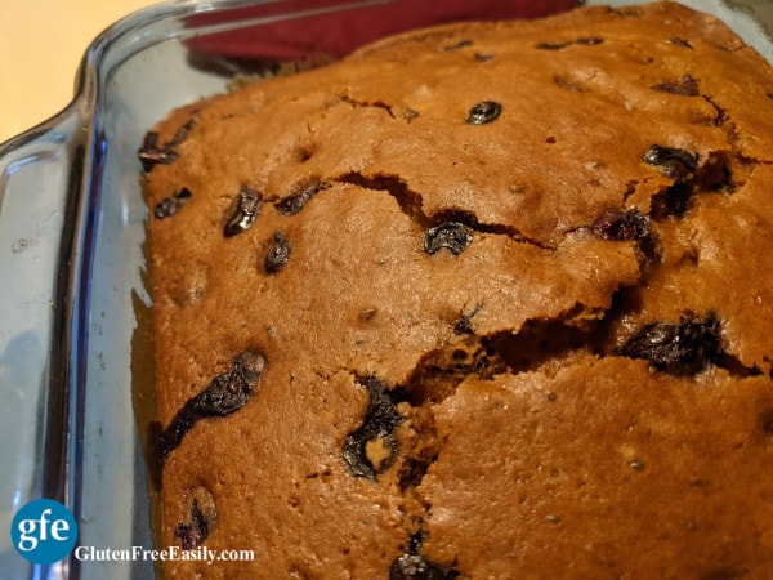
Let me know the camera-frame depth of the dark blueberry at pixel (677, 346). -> ~197 millimetres.
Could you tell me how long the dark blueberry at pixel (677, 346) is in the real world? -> ~19 millimetres.
